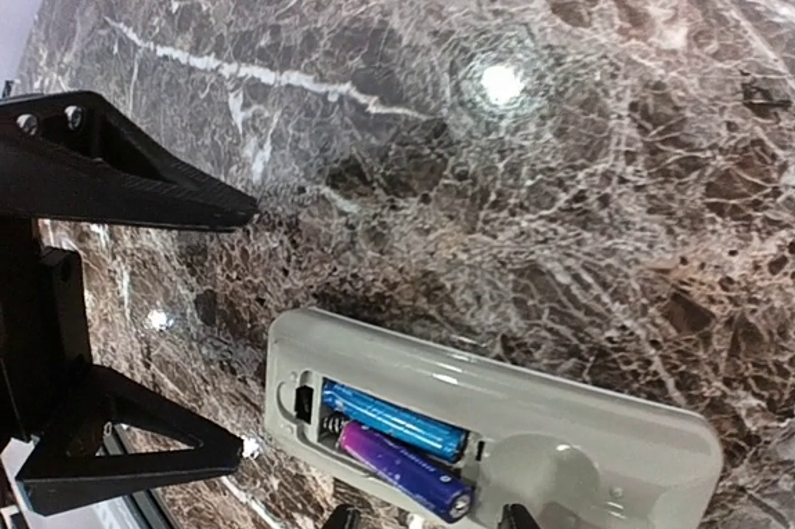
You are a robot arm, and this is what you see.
The real-world width of the purple battery seen at (404, 466) is close to 1 cm.
The camera sees the purple battery seen at (404, 466) at a depth of 11 cm.
